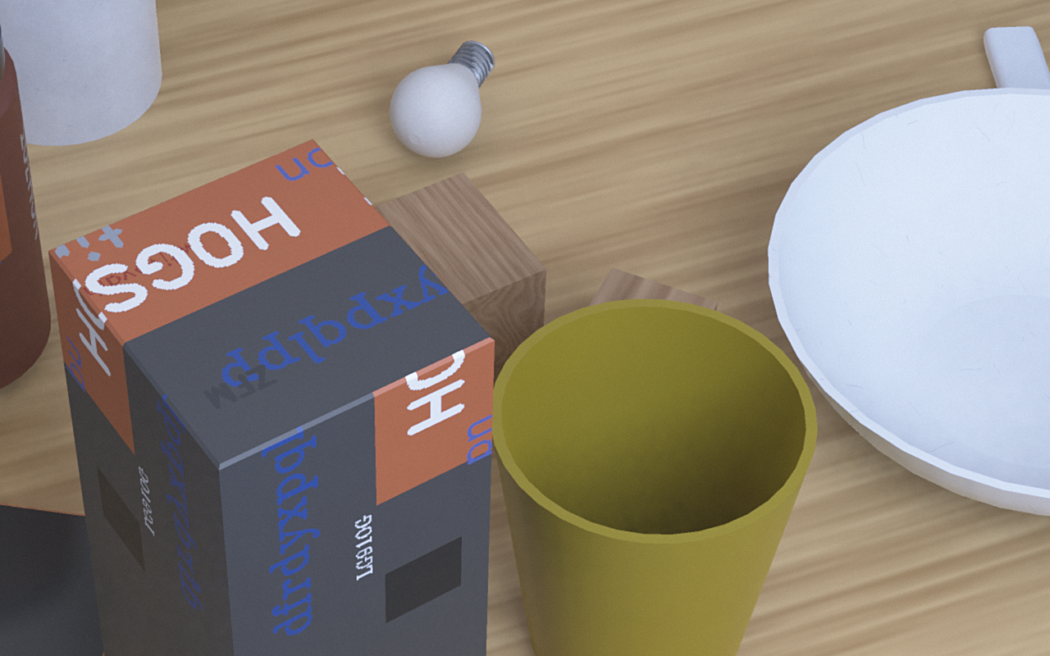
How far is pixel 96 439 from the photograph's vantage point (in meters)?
0.652

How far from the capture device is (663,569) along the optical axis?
71.3 centimetres

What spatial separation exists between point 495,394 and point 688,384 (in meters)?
0.066

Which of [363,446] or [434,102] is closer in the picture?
[363,446]

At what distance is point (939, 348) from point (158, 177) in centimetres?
26.4

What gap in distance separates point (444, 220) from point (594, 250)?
0.257 ft

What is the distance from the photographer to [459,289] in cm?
82.3

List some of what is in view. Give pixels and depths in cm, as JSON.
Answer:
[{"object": "cup", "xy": [651, 463], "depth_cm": 79.4}]

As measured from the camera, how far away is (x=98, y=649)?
779 millimetres

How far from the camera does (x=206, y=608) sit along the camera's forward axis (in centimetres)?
63.0

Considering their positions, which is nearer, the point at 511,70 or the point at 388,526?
the point at 388,526

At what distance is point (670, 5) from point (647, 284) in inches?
7.03

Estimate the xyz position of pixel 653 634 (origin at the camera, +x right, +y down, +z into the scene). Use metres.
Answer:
(0.034, 0.082, 0.740)

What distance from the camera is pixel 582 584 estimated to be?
2.386 feet

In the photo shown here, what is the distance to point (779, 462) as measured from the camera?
2.476 ft

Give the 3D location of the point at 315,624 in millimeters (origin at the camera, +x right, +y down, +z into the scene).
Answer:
(-48, 68, 637)

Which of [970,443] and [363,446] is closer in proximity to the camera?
[363,446]

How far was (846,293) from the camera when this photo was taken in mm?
871
